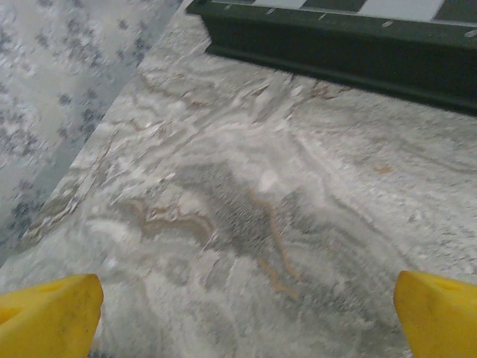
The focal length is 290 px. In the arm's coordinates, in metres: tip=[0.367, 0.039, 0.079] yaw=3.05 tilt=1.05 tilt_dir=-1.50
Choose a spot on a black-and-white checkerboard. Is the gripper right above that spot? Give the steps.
Black-and-white checkerboard: at (440, 11)
Going straight down, the gripper lands at: (281, 317)
Offset right in the picture ~ 0.103 m
Offset up in the picture ~ 0.135 m
Picture right, in the arm's axes = (cos(yaw), sin(yaw)) = (cos(3.05), sin(3.05)) = (-0.996, 0.091)
Picture up, in the arm's axes = (-sin(yaw), cos(yaw)) = (-0.091, -0.996)
Move = offset right * picture right + offset up * picture up = 0.103 * (-0.996, 0.091) + 0.135 * (-0.091, -0.996) = (-0.115, -0.125) m
New position = tip + move = (0.367, 0.039) + (-0.115, -0.125) = (0.252, -0.086) m
Length of the move = sqrt((-0.115)**2 + (-0.125)**2) = 0.170 m
Lined up (within 0.02 m)? 0.170 >= 0.02, so no
